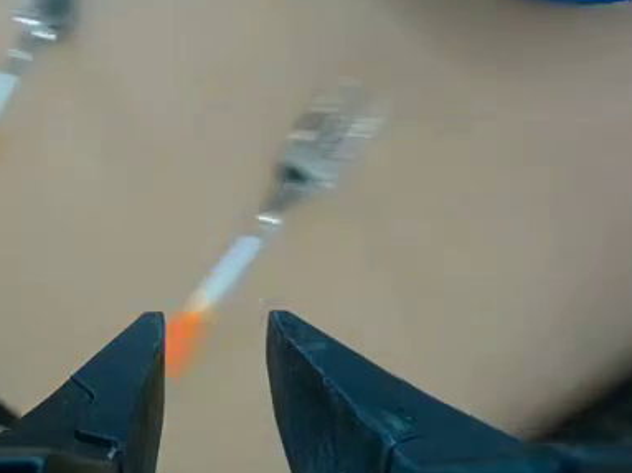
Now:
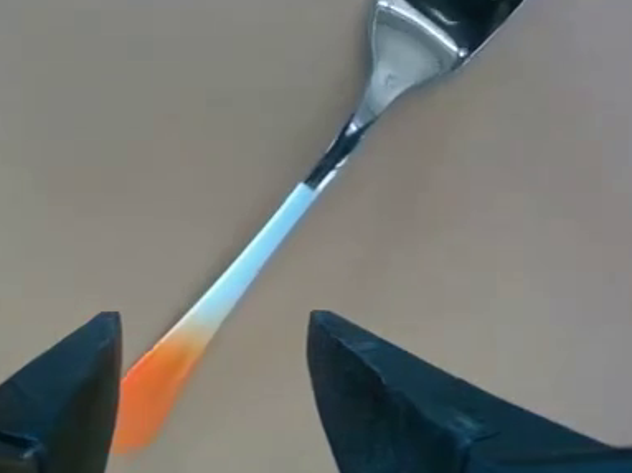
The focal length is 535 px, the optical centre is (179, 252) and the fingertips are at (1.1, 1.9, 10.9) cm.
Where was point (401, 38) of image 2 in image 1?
[295, 172]
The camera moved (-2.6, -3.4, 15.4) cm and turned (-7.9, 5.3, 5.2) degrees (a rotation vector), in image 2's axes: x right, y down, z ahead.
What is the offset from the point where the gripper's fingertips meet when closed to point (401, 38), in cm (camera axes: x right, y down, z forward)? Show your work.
Same point in image 1: (295, 172)
Lens distortion: small
With the camera's turn undone = (295, 172) rotated by (7.9, -5.3, -5.2) degrees = (236, 88)
Disparity in x = 236 − 401 = -165 px
Pixels from centre = 236 − 179 = 57 px
Depth = (focal length × move right − pixels from centre × move ahead) / disparity = (535 × (-2.6) − 57 × 15.4) / (-165) = (-1391 − 877.8) / (-165) = -2268.8 / (-165) = 13.8 cm
Right of the camera = (x − centre x) × depth / focal length = (401 − 179) × 13.8 / 535 = 5.7 cm
Down from the camera = (y − centre y) × depth / focal length = (38 − 252) × 13.8 / 535 = -5.5 cm
From the fingertips = (right, down, depth) − fingertips = (5.7, -5.5, 13.8) − (1.1, 1.9, 10.9) = (4.6, -7.4, 2.9) cm
Is that point where the fingertips would close? no
